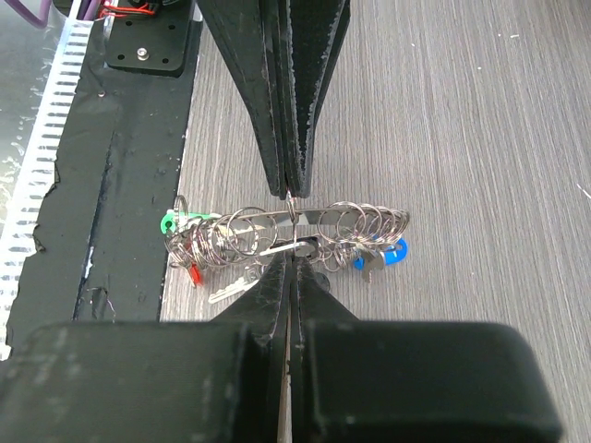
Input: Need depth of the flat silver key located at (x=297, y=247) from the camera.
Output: Roughly 16 centimetres from the viewpoint.
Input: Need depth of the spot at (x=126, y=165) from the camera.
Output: Roughly 30 centimetres from the viewpoint.
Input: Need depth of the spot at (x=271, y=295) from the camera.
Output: Roughly 10 centimetres from the viewpoint.
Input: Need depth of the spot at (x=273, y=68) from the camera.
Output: Roughly 10 centimetres from the viewpoint.
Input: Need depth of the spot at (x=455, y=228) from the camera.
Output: Roughly 31 centimetres from the viewpoint.
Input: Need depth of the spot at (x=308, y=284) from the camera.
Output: Roughly 11 centimetres from the viewpoint.
